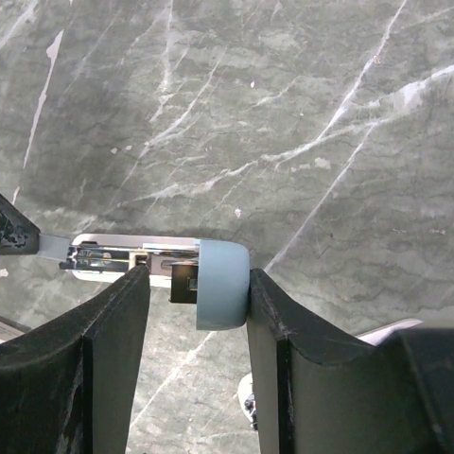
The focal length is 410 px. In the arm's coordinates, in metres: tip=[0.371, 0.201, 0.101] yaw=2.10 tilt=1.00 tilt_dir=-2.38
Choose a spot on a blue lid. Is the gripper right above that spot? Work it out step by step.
Blue lid: at (222, 284)
Going straight down, the gripper lands at: (196, 276)
Error right in the picture: about 0.010 m
Error up in the picture: about -0.002 m
Picture right, in the arm's axes = (cos(yaw), sin(yaw)) = (cos(2.10), sin(2.10)) = (-0.505, 0.863)
Picture up, in the arm's axes = (-sin(yaw), cos(yaw)) = (-0.863, -0.505)
Move = error right * picture right + error up * picture up = 0.010 * (-0.505, 0.863) + (-0.002) * (-0.863, -0.505) = (-0.003, 0.010) m
Goal = tip + move = (0.371, 0.201) + (-0.003, 0.010) = (0.368, 0.211) m
Distance to move = sqrt((-0.003)^2 + 0.010^2) = 0.010 m
Lined up (within 0.02 m)? 0.010 < 0.02, so yes
